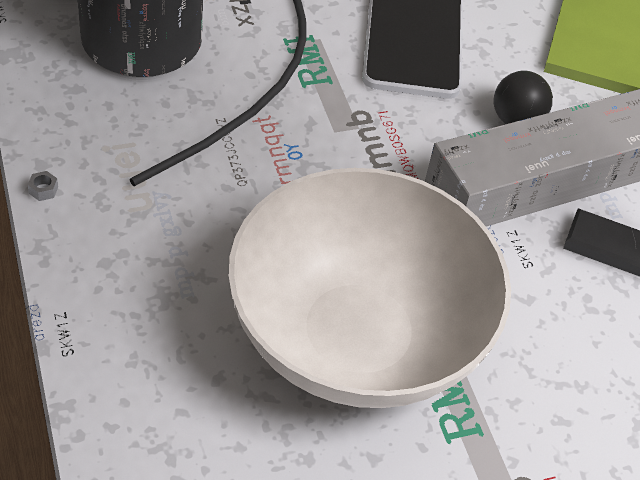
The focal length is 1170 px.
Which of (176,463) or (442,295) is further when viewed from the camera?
(442,295)

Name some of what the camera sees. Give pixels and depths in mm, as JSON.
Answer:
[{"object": "nut", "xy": [40, 180], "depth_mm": 734}]

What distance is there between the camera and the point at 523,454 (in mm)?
649

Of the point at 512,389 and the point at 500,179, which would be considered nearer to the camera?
the point at 512,389

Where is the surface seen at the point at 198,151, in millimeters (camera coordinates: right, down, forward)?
(-79, -58, 763)

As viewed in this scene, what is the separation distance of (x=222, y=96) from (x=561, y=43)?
25.3 centimetres

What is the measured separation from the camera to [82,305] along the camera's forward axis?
0.683 meters

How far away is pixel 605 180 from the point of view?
0.768 meters

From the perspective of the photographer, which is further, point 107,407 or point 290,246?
point 290,246

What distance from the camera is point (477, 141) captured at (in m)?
0.743

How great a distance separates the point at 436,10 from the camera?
34.14 inches

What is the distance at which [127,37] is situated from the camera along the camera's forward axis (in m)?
0.770

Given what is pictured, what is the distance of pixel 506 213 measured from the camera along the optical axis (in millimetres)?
748

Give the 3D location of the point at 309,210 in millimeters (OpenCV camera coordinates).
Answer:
(-6, -18, 699)

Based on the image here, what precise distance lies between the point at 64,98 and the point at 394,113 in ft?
0.733

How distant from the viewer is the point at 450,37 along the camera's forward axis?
850 millimetres

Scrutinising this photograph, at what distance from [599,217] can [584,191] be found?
1.02 inches

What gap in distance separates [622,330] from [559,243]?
0.072 meters
